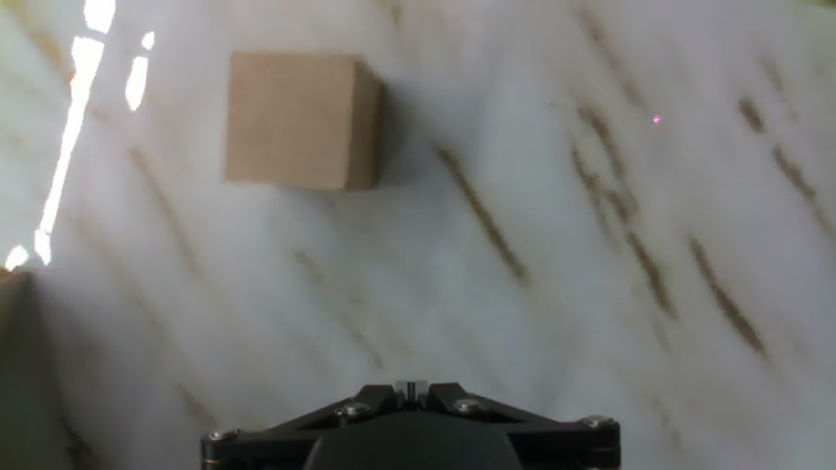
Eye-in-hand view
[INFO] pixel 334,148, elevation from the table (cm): 5.9
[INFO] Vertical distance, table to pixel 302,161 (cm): 5.9
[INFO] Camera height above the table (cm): 31.8
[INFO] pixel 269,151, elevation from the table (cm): 6.0
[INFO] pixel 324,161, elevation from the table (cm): 5.9
